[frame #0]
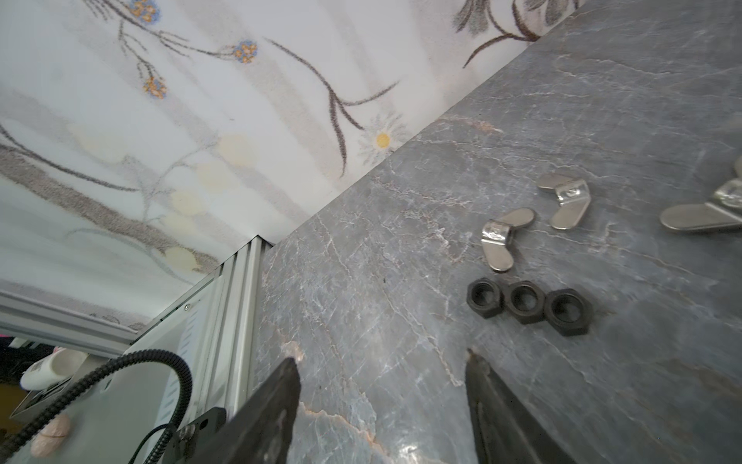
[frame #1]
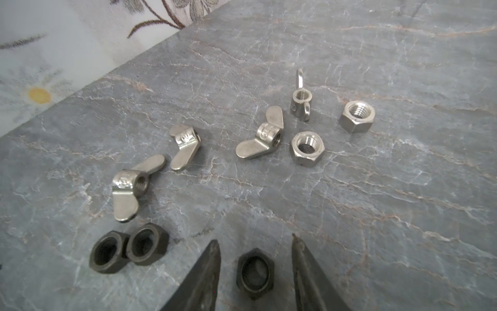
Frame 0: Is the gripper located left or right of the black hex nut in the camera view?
Left.
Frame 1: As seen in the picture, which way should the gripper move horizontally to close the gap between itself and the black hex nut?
Left.
